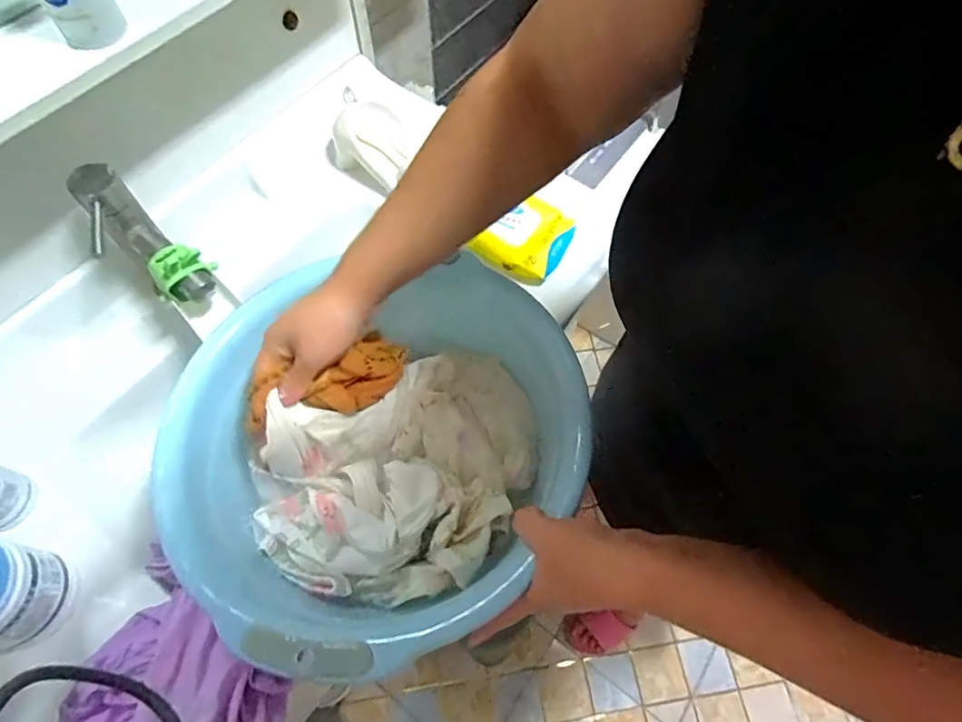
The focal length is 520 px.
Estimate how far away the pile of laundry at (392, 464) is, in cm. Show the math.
Endpoints: (249, 466), (536, 466)
Physical span ≈ 24.8 cm
Span in the image = 536 − 249 = 287 px
Depth = focal length × physical span ÷ span in the image = 520 × 24.8 ÷ 287 = 44.9 cm
